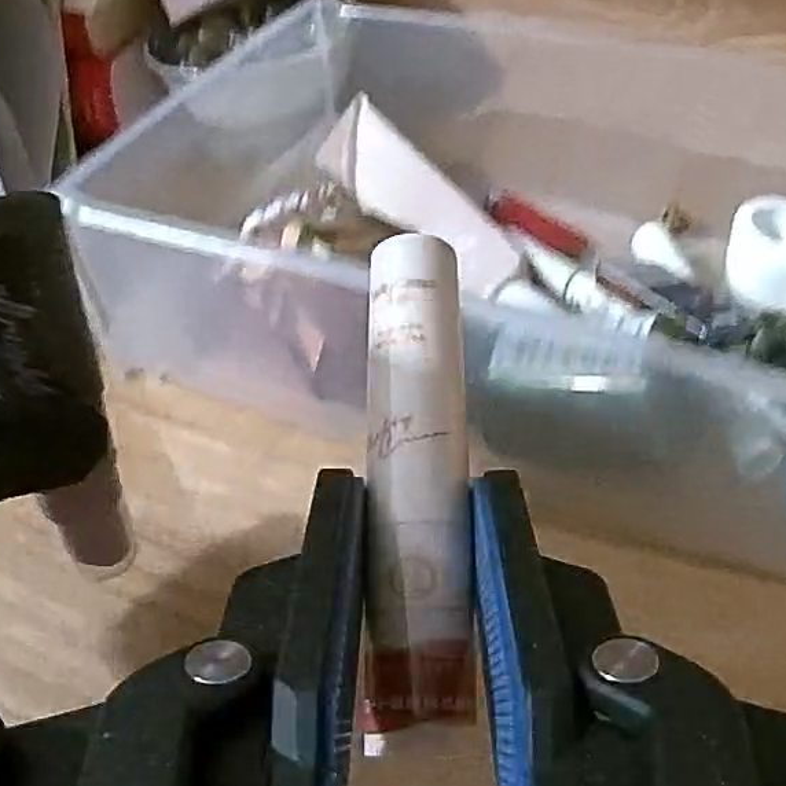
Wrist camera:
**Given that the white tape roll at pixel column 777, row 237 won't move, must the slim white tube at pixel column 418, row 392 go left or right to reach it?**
right

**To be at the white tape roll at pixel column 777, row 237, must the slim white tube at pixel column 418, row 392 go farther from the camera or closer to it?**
farther

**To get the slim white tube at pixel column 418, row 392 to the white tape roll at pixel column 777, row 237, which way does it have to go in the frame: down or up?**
up

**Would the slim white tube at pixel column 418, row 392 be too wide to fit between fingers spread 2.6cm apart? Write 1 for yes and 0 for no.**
0

